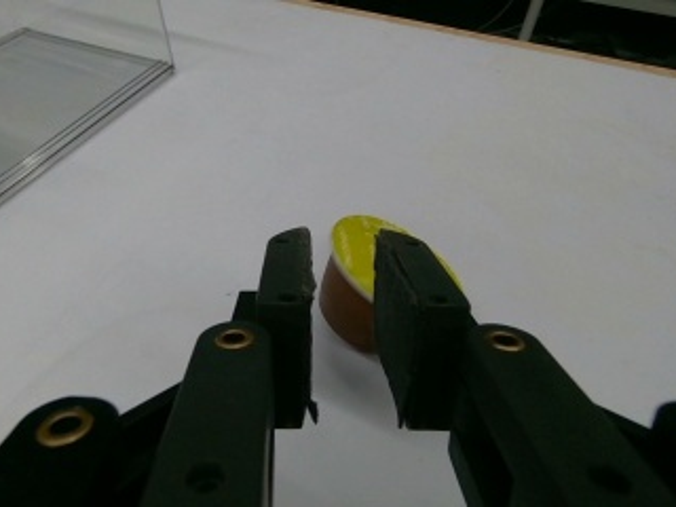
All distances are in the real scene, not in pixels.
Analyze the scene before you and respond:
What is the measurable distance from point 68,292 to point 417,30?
0.315m

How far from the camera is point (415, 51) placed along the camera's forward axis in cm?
34.1

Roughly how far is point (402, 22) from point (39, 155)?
288 mm

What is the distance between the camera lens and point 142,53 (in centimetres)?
31.4

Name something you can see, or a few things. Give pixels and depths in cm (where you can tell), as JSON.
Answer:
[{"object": "yellow lid", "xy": [349, 246], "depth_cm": 17.4}, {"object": "clear box", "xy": [36, 96]}]

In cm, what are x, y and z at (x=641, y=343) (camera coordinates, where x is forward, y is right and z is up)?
(19.1, 12.1, -3.6)

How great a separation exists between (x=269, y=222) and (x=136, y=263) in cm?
6.4

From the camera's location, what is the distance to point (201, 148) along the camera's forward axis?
0.843ft

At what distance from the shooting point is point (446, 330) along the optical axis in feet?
0.256

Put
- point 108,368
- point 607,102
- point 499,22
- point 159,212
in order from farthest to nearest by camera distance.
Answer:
point 499,22
point 607,102
point 159,212
point 108,368

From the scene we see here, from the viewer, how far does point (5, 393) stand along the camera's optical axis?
160 mm

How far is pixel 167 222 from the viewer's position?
0.219 m

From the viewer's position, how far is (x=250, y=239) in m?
0.215

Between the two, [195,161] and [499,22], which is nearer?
[195,161]

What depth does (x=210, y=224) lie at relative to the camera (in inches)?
8.65

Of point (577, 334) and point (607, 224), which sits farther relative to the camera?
point (607, 224)

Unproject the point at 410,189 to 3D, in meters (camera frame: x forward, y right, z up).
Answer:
(0.243, 0.037, 0.034)
